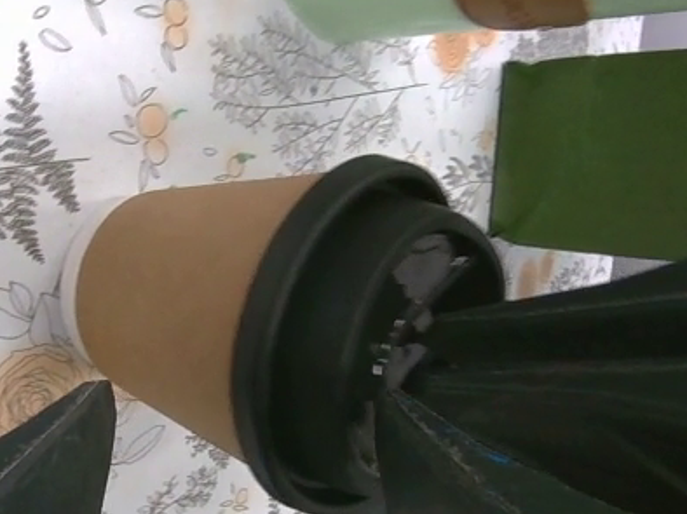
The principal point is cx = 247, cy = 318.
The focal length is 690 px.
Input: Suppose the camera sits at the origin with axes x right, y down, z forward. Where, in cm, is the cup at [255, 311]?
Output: (0.2, -0.2, 14.3)
